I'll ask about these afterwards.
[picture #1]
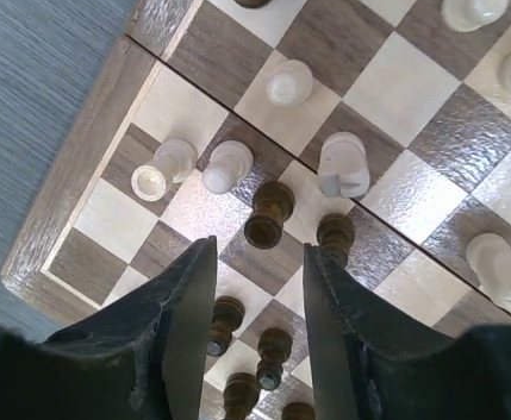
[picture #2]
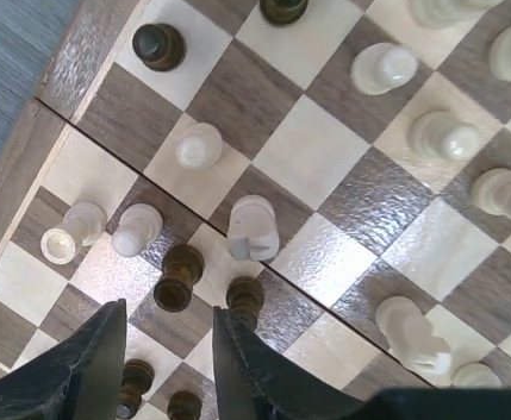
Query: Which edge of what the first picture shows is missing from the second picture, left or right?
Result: Left.
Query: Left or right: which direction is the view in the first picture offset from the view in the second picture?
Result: Left.
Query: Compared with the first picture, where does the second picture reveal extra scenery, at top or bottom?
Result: Top.
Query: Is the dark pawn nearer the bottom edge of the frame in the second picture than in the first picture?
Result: Yes.
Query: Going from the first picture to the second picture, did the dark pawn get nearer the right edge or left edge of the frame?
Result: Left edge.
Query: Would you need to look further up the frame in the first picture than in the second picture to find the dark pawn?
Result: Yes.
